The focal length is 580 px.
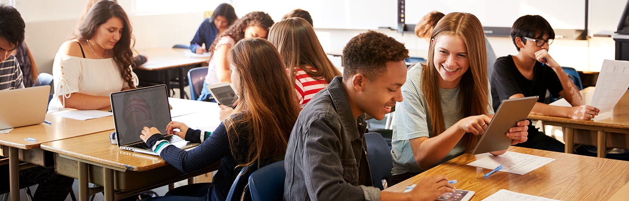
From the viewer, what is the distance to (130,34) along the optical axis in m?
3.37

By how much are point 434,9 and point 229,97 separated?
12.3 ft

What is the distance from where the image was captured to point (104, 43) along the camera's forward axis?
128 inches

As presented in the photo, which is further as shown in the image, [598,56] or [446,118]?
[598,56]

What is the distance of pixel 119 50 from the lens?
335 centimetres

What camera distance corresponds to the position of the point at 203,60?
585 cm

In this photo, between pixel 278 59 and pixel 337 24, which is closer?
pixel 278 59

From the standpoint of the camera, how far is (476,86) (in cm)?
214

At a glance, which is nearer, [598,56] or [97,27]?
[97,27]

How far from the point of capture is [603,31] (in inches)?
199

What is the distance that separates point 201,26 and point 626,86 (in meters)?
4.59

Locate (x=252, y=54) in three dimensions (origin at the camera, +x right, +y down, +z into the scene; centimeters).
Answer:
(-22, -16, 202)

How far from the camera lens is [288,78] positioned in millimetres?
2092

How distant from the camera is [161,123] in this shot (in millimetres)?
2523

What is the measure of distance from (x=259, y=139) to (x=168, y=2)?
243 inches

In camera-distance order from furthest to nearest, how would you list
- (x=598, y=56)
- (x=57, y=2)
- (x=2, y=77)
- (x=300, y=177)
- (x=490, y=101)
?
(x=57, y=2) > (x=598, y=56) > (x=2, y=77) > (x=490, y=101) > (x=300, y=177)

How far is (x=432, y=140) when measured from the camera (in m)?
1.97

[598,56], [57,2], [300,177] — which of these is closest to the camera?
[300,177]

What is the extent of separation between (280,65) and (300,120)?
62cm

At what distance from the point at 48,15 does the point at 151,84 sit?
4.91ft

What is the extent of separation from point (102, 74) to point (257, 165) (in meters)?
1.72

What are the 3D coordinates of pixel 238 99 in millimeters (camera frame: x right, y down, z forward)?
(-274, -2, 2064)

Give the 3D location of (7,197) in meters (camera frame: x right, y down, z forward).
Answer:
(-1.77, 0.56, 3.33)
